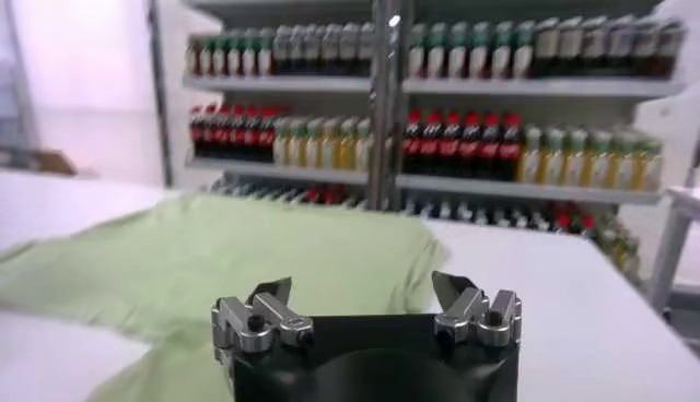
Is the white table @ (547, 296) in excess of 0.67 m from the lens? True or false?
false
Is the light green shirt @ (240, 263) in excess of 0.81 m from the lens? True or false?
false
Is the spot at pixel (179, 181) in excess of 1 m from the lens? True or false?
true
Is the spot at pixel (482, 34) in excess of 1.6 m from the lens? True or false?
false
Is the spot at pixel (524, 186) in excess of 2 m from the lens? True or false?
false
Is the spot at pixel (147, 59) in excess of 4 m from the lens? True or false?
false
